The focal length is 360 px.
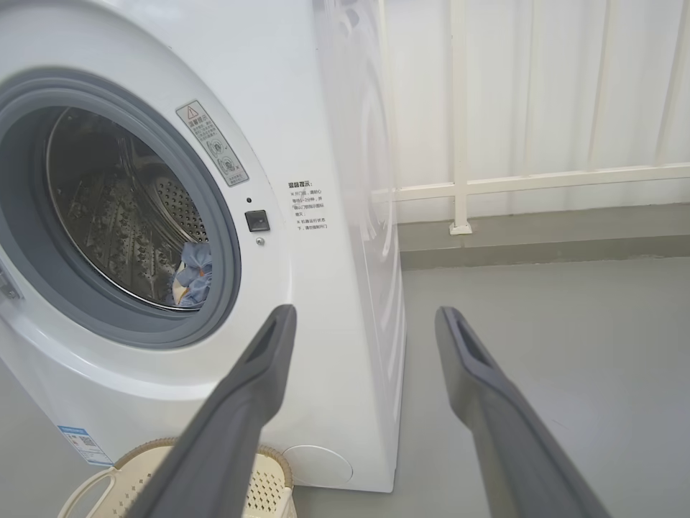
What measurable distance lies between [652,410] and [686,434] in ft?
0.18

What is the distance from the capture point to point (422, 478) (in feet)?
1.76

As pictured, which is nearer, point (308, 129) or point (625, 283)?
point (308, 129)

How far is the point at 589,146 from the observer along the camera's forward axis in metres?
0.95

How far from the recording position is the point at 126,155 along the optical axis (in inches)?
25.89

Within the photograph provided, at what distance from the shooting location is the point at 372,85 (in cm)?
44.4

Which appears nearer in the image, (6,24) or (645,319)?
(6,24)

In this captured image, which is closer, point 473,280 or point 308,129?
point 308,129

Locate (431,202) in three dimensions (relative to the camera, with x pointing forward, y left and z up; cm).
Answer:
(110.7, -27.3, 17.6)

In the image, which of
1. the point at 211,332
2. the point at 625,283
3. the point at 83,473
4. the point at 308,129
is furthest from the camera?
the point at 625,283

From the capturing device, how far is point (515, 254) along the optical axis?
1.06m

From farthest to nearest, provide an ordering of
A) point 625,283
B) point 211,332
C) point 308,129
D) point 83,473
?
point 625,283
point 83,473
point 211,332
point 308,129

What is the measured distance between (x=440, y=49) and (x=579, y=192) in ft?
2.04

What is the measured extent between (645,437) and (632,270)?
59.3 centimetres

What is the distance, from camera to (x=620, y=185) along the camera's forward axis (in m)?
1.04

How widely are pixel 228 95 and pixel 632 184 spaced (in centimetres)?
123.3

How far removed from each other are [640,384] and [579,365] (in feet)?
0.33

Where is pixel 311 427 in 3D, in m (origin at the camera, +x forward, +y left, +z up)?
(0.461, 0.044, -0.221)

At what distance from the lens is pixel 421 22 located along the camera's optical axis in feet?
2.83

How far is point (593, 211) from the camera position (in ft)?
3.71

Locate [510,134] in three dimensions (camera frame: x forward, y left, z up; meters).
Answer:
(0.965, -0.460, 0.346)

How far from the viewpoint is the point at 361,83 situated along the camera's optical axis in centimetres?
38.1

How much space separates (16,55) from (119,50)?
11.1cm
